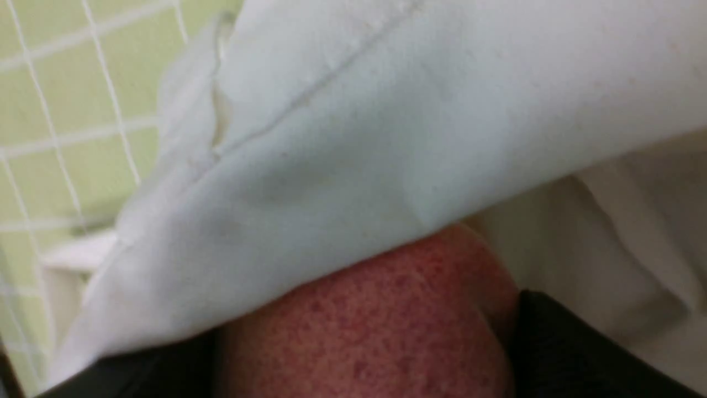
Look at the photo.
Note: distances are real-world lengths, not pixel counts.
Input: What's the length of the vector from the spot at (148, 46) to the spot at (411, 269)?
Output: 14.3 centimetres
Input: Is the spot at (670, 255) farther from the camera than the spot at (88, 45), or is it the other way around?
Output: The spot at (88, 45)
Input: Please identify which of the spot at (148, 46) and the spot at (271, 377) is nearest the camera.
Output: The spot at (271, 377)
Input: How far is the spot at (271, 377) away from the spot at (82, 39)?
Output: 17.3 centimetres
